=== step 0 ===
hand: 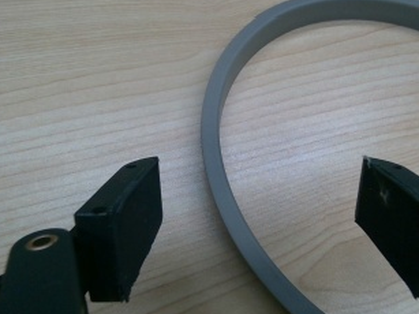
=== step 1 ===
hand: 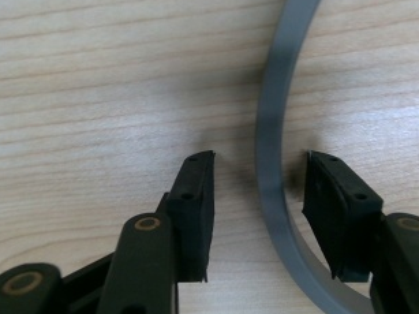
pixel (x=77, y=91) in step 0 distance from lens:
15.6 cm
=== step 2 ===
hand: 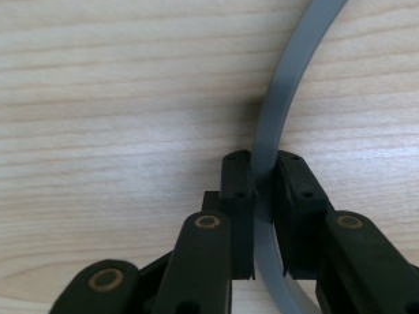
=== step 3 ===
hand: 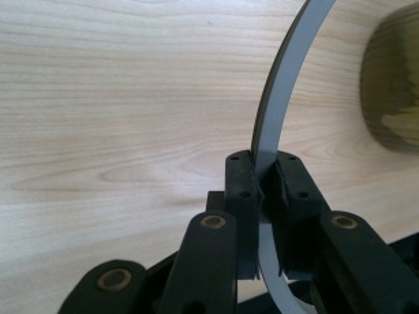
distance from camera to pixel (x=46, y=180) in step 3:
19.8 cm
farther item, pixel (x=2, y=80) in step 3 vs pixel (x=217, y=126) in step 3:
pixel (x=217, y=126) in step 3
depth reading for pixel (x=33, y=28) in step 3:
18.3 cm
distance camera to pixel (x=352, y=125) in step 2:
9.8 cm
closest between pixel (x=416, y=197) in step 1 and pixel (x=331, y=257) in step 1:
pixel (x=331, y=257) in step 1
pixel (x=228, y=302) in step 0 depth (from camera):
11.2 cm
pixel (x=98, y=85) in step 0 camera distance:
15.8 cm
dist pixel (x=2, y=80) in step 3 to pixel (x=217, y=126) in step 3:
14.4 cm
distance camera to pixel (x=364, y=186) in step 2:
10.5 cm
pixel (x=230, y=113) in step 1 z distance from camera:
9.8 cm
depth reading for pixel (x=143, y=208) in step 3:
22.8 cm
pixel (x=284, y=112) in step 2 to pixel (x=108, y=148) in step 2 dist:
6.4 cm
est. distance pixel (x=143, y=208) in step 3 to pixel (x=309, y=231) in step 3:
17.1 cm
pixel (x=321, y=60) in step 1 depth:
8.9 cm
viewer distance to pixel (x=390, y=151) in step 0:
14.4 cm
